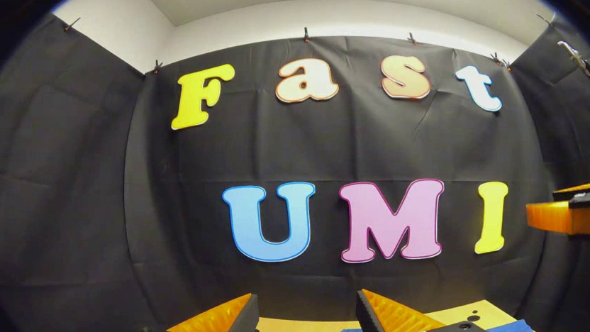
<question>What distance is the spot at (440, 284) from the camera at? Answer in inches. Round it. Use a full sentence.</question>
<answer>The spot at (440, 284) has a depth from the camera of 23 in.</answer>
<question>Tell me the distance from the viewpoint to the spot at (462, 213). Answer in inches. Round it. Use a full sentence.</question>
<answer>Measured from the camera, the spot at (462, 213) is 24 in away.</answer>
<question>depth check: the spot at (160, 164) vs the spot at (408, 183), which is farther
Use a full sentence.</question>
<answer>As for the spot at (160, 164) and the spot at (408, 183), the farther away is the spot at (160, 164).</answer>
